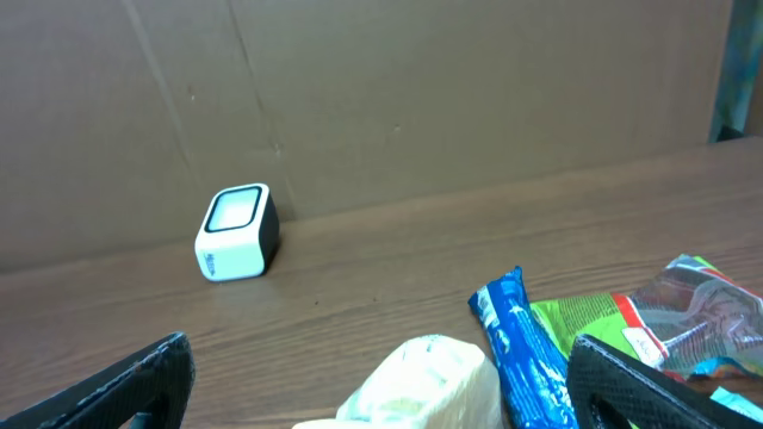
I'm the arm. In my wrist camera, how far is the shiny blue plastic packet seen at [531, 362] above or below where I'm pointing (cm)? Use a full sentence.
Answer:
The TCP, moving up or down in the tool frame to center on the shiny blue plastic packet seen at [531, 362], needs to go 12.9 cm down.
Distance the end effector must still advance to draw level with the crinkled tan plastic bag seen at [430, 389] (cm)? Use a full sentence.
Answer:
The forward distance from the fingertips along the gripper's pointing direction to the crinkled tan plastic bag seen at [430, 389] is 7.5 cm.
Would the gripper have to move left or right to meet the shiny blue plastic packet seen at [531, 362]? Use a full sentence.
Answer:
To grasp the shiny blue plastic packet seen at [531, 362], the jaws have to slide right.
Looking down from my wrist, is the green packet seen at [684, 325] off to my left? True or false?
Answer:
False.
Measure the sideways offset of the crinkled tan plastic bag seen at [430, 389] from the jaws. Answer in cm. Use a full sentence.
Answer:
To line the gripper up with the crinkled tan plastic bag seen at [430, 389], it needs to move 2.7 cm right.
Would the hand remain short of the green packet seen at [684, 325] following a 30 cm forward move along its axis? True or false?
Answer:
False.
How far does the shiny blue plastic packet seen at [531, 362] lie from the point of view of this shot (cm)? Use a full sentence.
Answer:
Measured from the camera, the shiny blue plastic packet seen at [531, 362] is 26.0 cm away.
